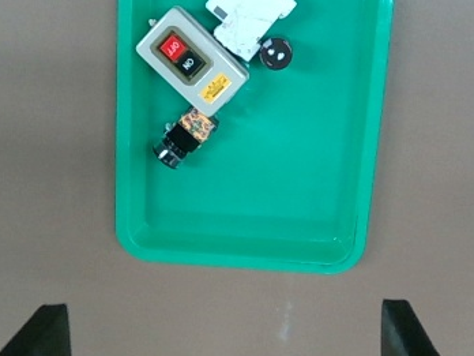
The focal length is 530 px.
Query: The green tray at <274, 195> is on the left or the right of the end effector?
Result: Right
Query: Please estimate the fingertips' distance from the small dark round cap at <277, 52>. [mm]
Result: 350 mm
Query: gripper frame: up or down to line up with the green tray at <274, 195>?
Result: Down
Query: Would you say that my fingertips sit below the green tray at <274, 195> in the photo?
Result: Yes
